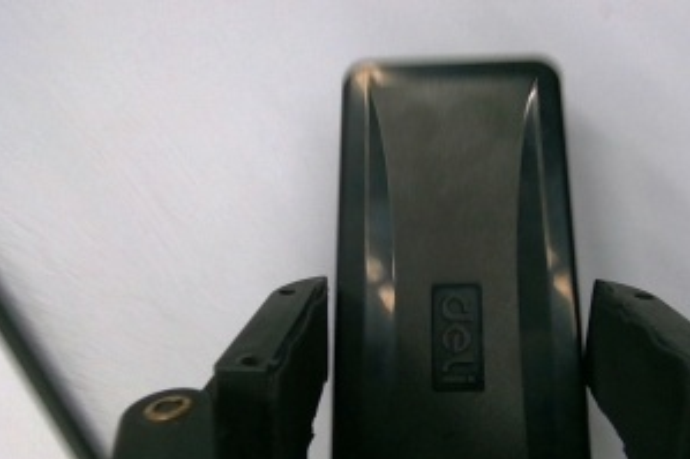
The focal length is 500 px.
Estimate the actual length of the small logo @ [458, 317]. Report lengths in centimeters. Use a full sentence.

The length of the small logo @ [458, 317] is about 1.7 centimeters.

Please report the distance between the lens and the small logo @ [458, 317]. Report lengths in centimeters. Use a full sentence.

The small logo @ [458, 317] appears at a camera distance of 7.9 centimeters.

